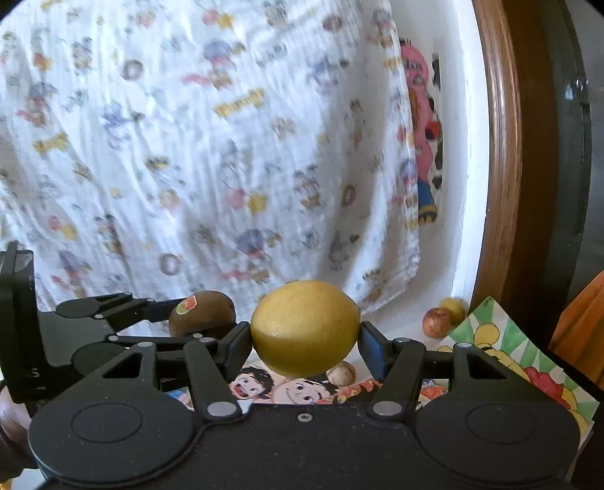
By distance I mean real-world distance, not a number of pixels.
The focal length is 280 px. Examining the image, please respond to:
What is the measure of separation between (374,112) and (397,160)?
0.09m

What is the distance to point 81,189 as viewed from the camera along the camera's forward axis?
307 mm

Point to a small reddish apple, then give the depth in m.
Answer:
(436, 322), 0.541 m

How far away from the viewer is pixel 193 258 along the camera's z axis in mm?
384

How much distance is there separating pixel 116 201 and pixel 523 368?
761 mm

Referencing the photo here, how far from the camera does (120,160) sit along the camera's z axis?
31.5 centimetres

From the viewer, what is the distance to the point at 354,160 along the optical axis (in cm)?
42.6

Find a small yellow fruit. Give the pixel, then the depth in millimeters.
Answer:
[453,307], 573 millimeters

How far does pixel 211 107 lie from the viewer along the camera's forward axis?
0.33 m

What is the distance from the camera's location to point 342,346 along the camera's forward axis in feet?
0.40

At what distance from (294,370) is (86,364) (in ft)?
0.41

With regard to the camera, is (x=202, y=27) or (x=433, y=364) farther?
(x=202, y=27)

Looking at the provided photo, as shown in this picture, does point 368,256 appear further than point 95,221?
Yes

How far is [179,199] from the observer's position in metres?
0.35

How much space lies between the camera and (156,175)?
33.7 centimetres

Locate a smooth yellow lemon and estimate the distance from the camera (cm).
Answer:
(304, 328), 12.0 cm

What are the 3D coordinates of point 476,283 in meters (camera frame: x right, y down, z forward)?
(0.385, 0.053, 0.548)

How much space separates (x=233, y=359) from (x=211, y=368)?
0.99 inches

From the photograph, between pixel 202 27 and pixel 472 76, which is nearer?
pixel 202 27

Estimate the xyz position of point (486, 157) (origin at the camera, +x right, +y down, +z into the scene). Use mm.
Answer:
(371, -209, 464)
